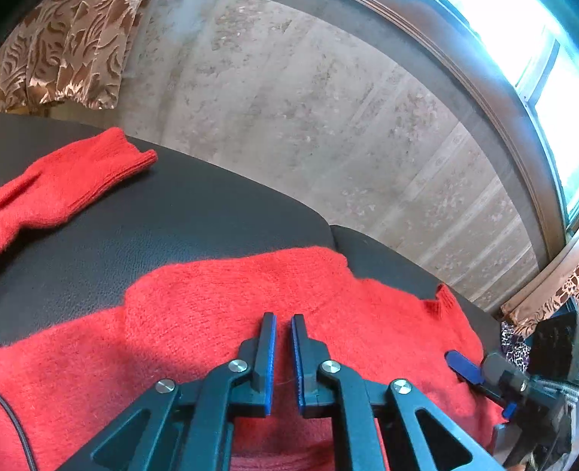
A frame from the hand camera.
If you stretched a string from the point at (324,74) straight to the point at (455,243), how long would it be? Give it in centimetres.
about 53.4cm
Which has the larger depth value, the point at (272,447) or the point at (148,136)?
the point at (148,136)
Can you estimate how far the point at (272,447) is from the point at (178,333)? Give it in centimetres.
about 7.1cm
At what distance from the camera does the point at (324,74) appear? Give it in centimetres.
about 33.0cm
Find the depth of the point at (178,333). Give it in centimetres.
about 9.7cm
